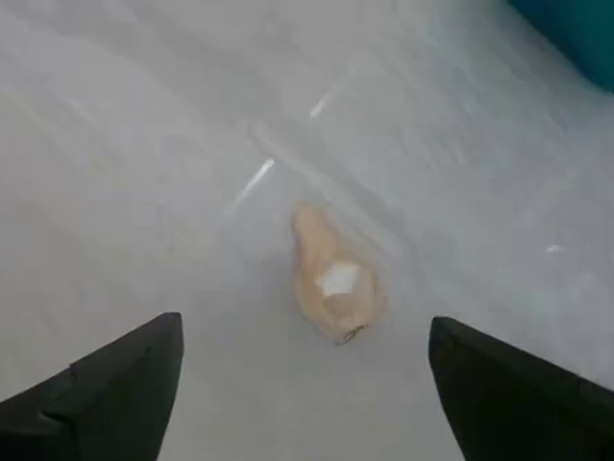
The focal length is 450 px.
- length (the garlic) (cm): 5.6
- the garlic grasp width (cm): 3.8
- the garlic distance to camera (cm): 24.0
